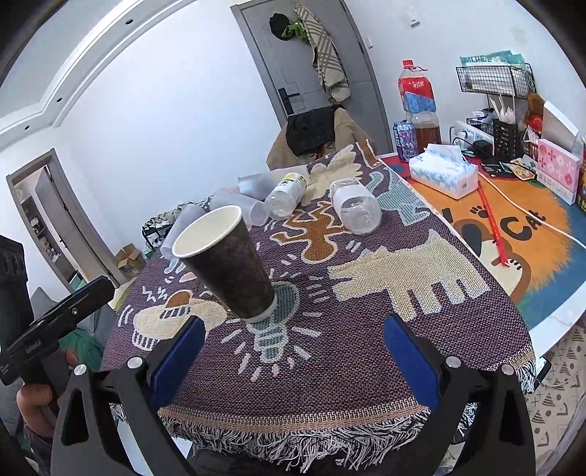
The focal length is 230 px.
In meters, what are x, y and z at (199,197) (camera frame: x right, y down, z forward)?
(-0.899, -0.510, 1.993)

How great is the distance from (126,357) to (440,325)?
0.477 metres

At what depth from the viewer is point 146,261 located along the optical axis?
7.834ft

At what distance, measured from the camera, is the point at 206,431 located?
174 millimetres

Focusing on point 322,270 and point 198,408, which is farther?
point 322,270

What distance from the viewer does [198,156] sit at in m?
1.759

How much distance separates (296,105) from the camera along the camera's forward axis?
1.539m

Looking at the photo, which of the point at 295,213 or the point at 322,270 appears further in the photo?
the point at 295,213

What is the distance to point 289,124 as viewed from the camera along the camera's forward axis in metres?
1.081

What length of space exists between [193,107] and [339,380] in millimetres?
2073

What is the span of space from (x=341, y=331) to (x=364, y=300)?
0.048m

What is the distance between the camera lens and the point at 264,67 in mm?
1328

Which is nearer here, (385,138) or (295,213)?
(295,213)

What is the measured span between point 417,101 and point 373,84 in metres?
1.405

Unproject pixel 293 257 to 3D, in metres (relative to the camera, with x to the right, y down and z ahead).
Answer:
(0.002, 0.010, 0.368)

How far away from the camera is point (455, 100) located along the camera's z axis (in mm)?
655

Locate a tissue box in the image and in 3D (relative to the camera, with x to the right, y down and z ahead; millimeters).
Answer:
(443, 174), at (287, -146, 341)

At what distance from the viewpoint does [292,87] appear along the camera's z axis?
1445mm
